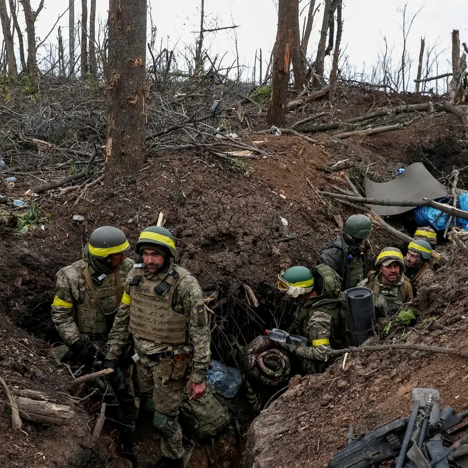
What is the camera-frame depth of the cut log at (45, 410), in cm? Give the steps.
Edge pixels: (15, 401), (75, 412)
True size across the line of sight ≈ 39.8 cm
Apparent size = √((75 - 15)² + (412 - 401)²) = 61 px
Focal length ≈ 560 px
Distance = focal length · true size / apparent size = 560 · 39.8 / 61 = 365.4 cm
